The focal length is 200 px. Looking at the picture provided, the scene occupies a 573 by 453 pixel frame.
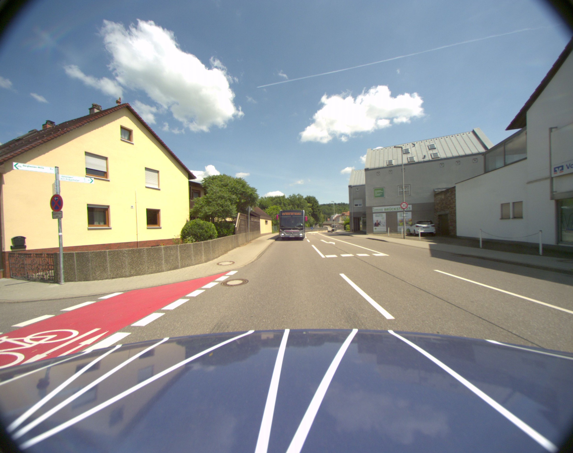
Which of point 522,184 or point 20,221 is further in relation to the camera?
point 522,184

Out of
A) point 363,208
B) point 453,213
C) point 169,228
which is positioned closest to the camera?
point 169,228

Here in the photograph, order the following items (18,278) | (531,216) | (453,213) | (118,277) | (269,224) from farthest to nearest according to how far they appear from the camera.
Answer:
(269,224) > (453,213) > (531,216) > (18,278) > (118,277)

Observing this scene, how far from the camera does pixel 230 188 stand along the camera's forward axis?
46.9 ft

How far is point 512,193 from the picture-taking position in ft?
36.9

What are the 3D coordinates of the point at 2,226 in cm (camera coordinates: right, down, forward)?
(-1121, -10, 791)

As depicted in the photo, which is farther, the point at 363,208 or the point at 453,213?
the point at 363,208

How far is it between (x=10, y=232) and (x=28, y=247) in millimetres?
791

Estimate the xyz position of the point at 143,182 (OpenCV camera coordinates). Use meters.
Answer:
(-9.31, -2.99, 12.99)

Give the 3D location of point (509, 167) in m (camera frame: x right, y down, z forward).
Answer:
(12.60, -3.45, 11.43)

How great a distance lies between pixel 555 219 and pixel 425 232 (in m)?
10.7

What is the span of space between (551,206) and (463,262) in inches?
217

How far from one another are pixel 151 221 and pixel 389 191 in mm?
25656

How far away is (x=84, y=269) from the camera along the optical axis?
6645mm

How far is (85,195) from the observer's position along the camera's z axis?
1029cm

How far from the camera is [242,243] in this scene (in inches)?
581

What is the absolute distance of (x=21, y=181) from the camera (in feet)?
27.5

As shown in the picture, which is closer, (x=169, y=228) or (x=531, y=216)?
(x=531, y=216)

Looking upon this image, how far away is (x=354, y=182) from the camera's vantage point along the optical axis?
124 feet

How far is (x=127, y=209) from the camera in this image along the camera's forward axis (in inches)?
478

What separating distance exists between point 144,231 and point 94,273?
7.13 m

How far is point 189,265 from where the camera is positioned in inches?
316

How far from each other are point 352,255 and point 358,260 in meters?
1.75
